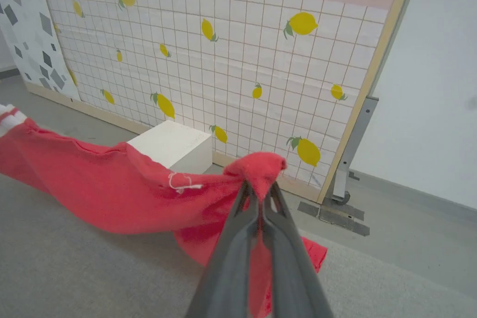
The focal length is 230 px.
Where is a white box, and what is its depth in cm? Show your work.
Location: (172, 143)
Edges: (140, 134), (211, 159)
Size in pixels = sqrt((211 - 140)^2 + (159 - 134)^2) = 75 px
Actual size: about 28.0 cm
Depth = focal length * actual size / size in pixels = 230 * 28.0 / 75 = 85.9 cm
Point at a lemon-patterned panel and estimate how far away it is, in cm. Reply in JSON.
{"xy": [233, 64], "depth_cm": 69.9}
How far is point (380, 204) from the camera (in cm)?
85.2
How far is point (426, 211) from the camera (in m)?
0.856
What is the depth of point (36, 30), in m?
0.997
